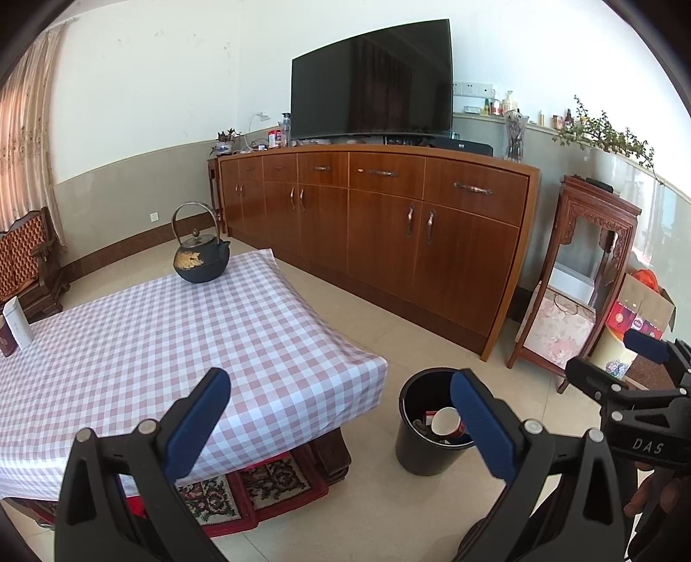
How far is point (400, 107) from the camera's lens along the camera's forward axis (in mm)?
1046

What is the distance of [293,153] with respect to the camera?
130.5 cm

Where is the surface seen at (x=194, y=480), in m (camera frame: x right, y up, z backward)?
(-0.214, -0.275, -0.277)

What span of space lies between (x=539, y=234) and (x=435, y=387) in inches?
36.35

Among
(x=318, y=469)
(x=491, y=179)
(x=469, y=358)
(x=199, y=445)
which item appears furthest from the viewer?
(x=469, y=358)

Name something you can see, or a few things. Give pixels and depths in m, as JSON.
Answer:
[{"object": "black cast-iron teapot", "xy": [201, 257], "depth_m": 0.536}, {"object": "low table", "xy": [268, 346], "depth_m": 0.398}]

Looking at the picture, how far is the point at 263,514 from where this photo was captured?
0.420 m

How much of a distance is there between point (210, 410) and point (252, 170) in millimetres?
1892

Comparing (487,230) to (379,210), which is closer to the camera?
(487,230)

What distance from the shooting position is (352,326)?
117.9 cm

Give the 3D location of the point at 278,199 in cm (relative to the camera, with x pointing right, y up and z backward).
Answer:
(-37.4, 59.9, -156.3)

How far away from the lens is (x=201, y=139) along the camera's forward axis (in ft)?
7.063

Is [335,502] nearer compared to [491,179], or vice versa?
[335,502]

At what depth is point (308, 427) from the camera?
35.3 centimetres

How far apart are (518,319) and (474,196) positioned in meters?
0.796

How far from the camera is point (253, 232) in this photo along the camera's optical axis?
6.399ft

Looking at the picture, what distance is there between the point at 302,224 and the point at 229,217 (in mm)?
1104

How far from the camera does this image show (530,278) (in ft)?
3.485
